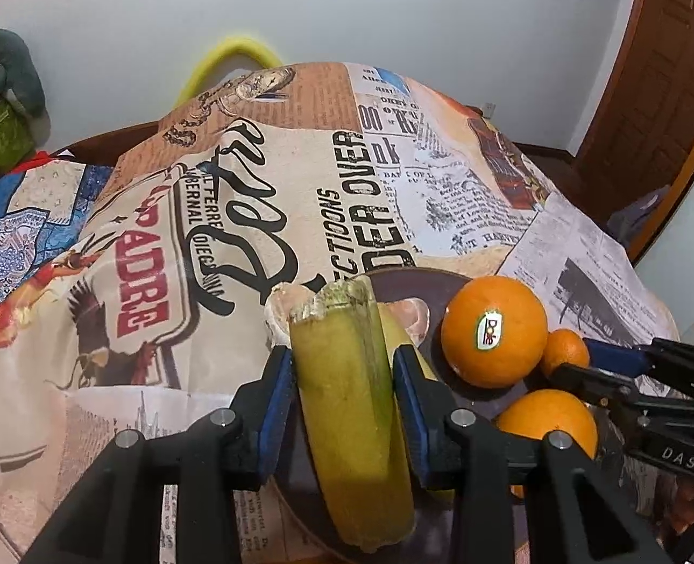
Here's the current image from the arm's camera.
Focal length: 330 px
From this vantage point, how far off is the surface at (x=424, y=177)? Round it. Say it as you would aloud.
fourteen inches

Compare the depth of the surface at (x=274, y=57) and the surface at (x=572, y=105); which is closer to the camera?
the surface at (x=274, y=57)

What is the distance between the camera and the surface at (x=536, y=309)? Round it. Say it as you would aloud.
seven inches

Which lies at the greater depth: the surface at (x=373, y=2) or the surface at (x=593, y=63)?
the surface at (x=593, y=63)

How distant is the surface at (x=536, y=309) from the surface at (x=424, y=177)? Round it. Say it as you would aloud.
ten inches

So how far away from us is the surface at (x=401, y=235) in this picture? Round it. Say it as you would aloud.
eleven inches

